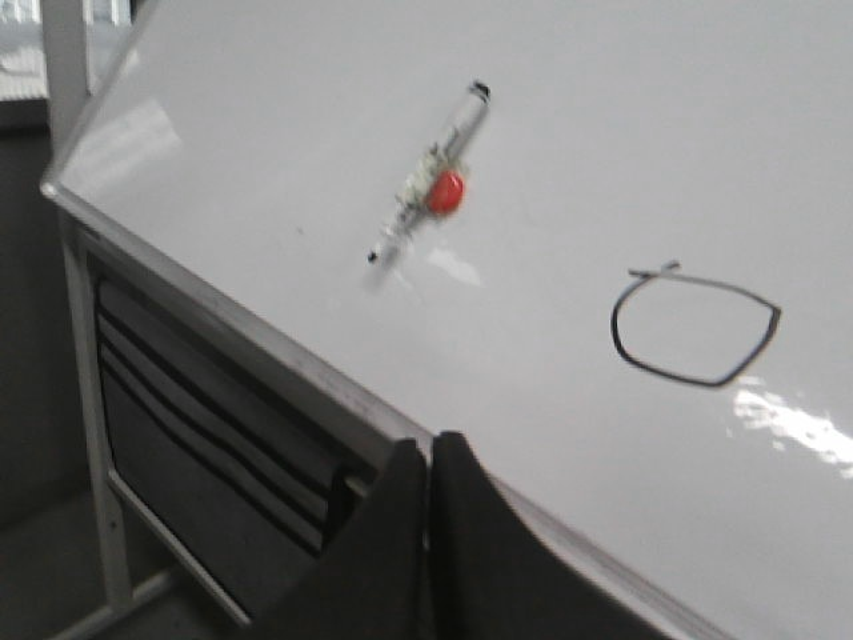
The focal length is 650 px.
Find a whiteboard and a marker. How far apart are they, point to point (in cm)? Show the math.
Whiteboard: pixel (653, 134), depth ≈ 37.1 cm
Marker: pixel (433, 187), depth ≈ 43.1 cm
Gap across the image ≈ 12.6 cm
Depth gap = 43.1 − 37.1 = 6.0 cm
Straight-line distance = √(gap across the image² + depth gap²) = √(12.6² + 6.0²) = 14.0 cm
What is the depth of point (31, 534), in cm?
122.8
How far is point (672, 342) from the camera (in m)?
0.34
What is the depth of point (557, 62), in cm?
41.0
